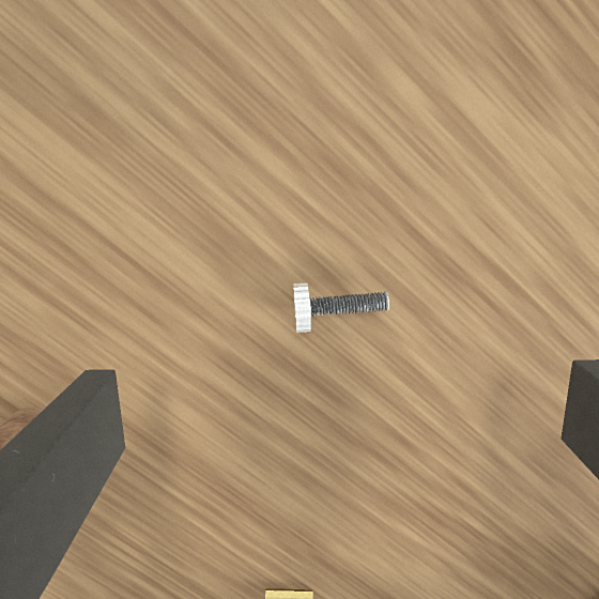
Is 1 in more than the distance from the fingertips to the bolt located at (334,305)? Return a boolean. False
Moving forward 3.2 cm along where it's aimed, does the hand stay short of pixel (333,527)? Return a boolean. True
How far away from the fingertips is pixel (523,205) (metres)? 0.085 m.
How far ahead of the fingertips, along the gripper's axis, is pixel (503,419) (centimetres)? 4.9 cm.
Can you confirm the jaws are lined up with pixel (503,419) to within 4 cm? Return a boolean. False
